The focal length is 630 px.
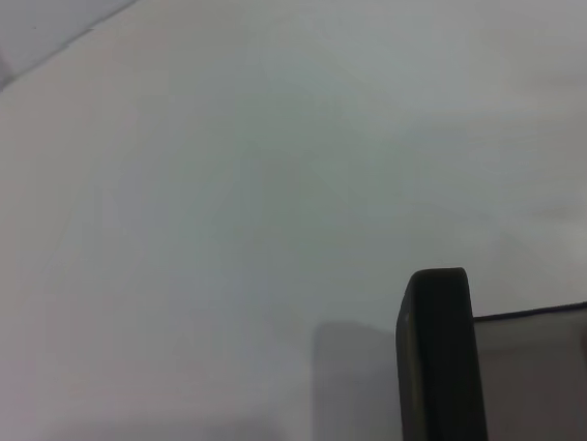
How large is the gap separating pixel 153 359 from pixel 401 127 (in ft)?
0.544

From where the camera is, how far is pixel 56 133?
341 mm

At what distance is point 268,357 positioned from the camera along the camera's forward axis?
27.7 cm

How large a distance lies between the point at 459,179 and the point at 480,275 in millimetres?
50

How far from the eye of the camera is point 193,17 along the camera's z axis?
36.8cm

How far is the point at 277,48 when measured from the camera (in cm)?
35.4

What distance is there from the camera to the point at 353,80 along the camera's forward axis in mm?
339

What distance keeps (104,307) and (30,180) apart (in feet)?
0.278

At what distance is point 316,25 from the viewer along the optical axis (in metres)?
0.358

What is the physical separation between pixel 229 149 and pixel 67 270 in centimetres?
9.9

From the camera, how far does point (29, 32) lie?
34.0 cm

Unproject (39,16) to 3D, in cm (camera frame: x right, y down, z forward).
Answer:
(-13.5, -10.9, 33.8)

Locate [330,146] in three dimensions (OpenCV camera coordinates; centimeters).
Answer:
(1.9, -3.8, 32.2)

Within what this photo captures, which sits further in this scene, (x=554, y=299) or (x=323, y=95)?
(x=323, y=95)

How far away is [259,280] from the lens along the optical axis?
0.961 ft

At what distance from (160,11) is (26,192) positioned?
5.17 inches

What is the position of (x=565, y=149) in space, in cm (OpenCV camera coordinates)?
(13.2, -3.4, 30.8)

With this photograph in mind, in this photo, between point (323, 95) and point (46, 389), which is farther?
point (323, 95)

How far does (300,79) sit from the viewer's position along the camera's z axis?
343mm

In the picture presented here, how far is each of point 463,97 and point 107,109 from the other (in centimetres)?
19.0

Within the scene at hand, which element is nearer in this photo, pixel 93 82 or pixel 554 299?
pixel 554 299
